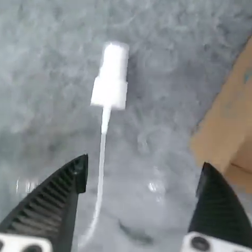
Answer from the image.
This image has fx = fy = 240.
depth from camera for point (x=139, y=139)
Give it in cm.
18.5 cm.

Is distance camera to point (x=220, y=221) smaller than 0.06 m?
Nope.

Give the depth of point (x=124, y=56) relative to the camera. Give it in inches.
6.4 in.

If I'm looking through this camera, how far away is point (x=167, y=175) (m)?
0.196 m.

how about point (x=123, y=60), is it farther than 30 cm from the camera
Nope.

